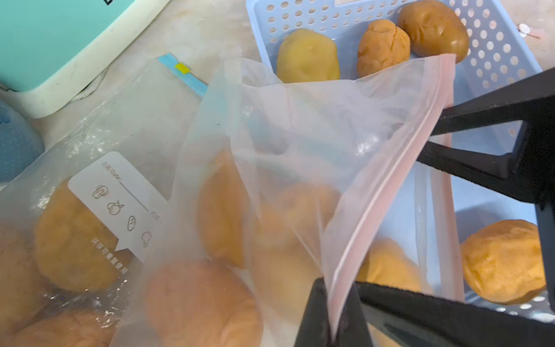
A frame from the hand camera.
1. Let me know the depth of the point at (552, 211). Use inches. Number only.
5
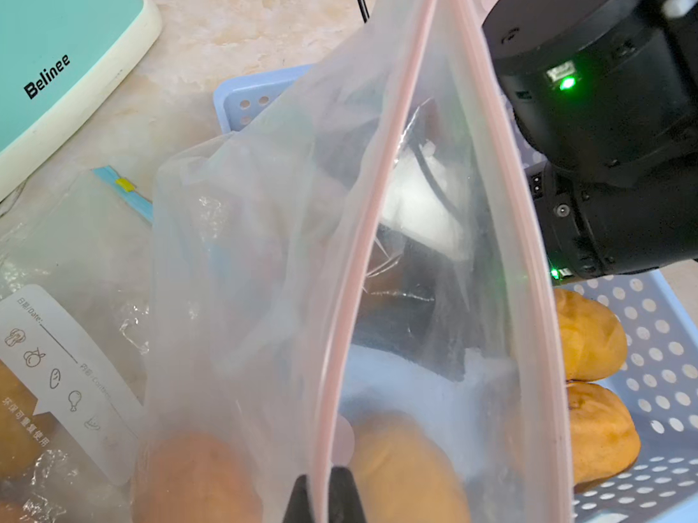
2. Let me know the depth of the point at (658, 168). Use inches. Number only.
6
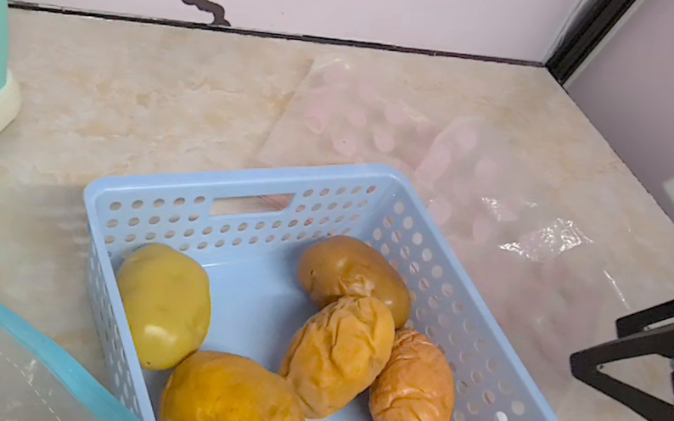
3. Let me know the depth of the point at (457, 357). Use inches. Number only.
17
